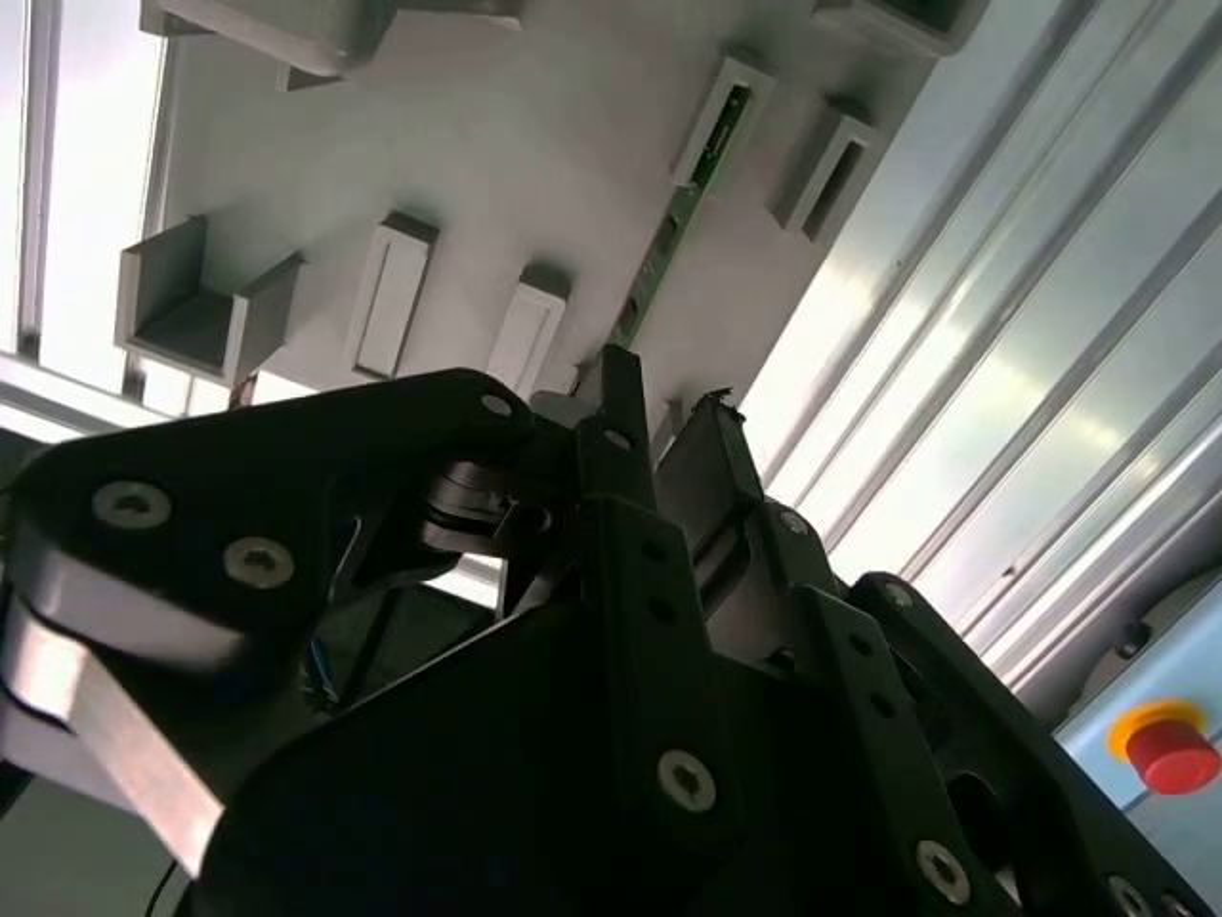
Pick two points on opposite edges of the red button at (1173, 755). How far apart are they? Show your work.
Real size ≈ 2.8 cm
Opposite edges: (1146, 783), (1197, 732)
Size in pixels = sqrt((1197 - 1146)^2 + (783 - 732)^2) = 72 px
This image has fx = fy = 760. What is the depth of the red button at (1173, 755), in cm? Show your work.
Depth = focal length * real size / size in pixels = 760 * 2.8 / 72 = 29.6 cm
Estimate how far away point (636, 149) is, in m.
0.23
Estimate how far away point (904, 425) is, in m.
0.28
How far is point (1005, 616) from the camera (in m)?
0.33
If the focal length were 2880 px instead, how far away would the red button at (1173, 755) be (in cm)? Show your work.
Depth = focal length * real size / size in pixels = 2880 * 2.8 / 72 = 112.0 cm
